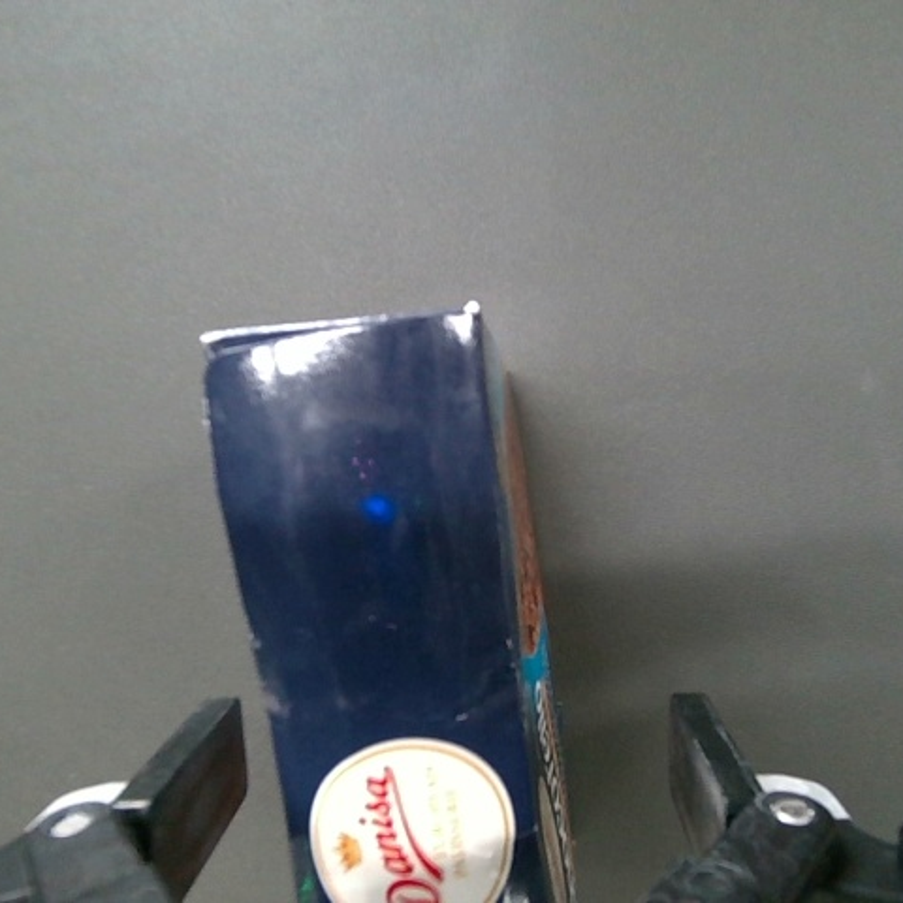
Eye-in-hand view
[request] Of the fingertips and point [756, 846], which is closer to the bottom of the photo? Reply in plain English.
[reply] Point [756, 846] is closer to the bottom edge than the fingertips.
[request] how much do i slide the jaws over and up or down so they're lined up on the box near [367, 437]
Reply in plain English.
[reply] For a straight-on approach to the box, shift the end effector 8 millimeters left and 64 millimeters up.
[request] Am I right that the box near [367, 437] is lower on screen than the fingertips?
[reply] No.
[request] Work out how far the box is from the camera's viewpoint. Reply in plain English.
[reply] From the lens, the box is about 107 millimeters away.
